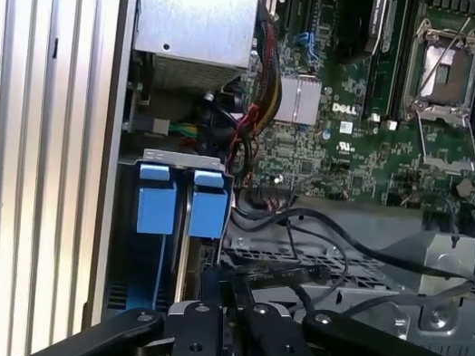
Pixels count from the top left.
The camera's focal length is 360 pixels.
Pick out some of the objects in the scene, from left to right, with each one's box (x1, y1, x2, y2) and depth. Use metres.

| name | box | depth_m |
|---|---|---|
| black cable | [196, 125, 218, 157] | 0.293 |
| black cable | [233, 207, 273, 221] | 0.350 |
| black cable | [286, 224, 349, 314] | 0.294 |
| black cable | [342, 281, 475, 317] | 0.261 |

